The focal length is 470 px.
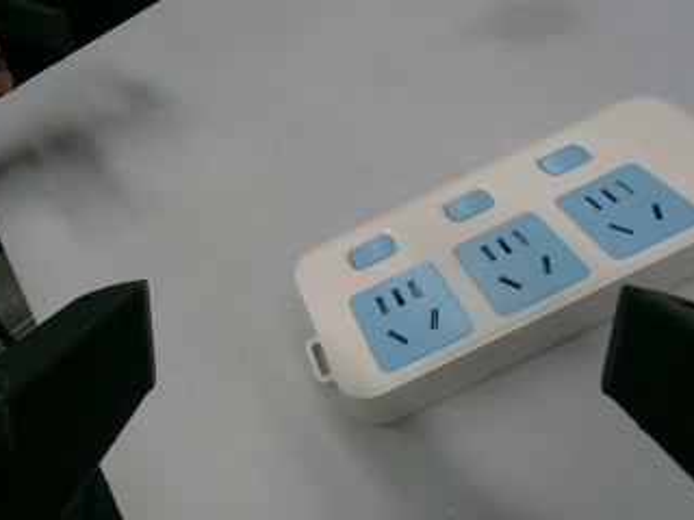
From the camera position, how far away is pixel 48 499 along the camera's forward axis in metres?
0.059

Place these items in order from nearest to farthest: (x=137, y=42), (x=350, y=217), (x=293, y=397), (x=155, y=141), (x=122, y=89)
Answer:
(x=293, y=397) < (x=350, y=217) < (x=155, y=141) < (x=122, y=89) < (x=137, y=42)

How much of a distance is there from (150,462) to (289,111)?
0.733ft

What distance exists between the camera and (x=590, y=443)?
0.152m

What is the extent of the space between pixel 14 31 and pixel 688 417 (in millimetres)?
408

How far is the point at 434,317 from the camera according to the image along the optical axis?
0.160m

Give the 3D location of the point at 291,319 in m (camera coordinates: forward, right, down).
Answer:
(0.212, -0.025, 0.027)

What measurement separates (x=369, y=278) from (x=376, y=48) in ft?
0.712

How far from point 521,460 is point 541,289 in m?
0.056

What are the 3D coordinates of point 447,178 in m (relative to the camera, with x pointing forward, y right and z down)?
(0.237, 0.050, -0.041)

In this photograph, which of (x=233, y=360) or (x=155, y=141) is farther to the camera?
(x=155, y=141)

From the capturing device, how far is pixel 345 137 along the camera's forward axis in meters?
0.279

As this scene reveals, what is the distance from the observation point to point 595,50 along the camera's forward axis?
264mm

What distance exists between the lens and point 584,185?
0.581ft

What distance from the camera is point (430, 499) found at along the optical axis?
154mm

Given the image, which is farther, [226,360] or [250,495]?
[226,360]

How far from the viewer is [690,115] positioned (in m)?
0.183

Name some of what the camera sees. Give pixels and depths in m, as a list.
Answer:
- power strip [545,254]: 0.164 m
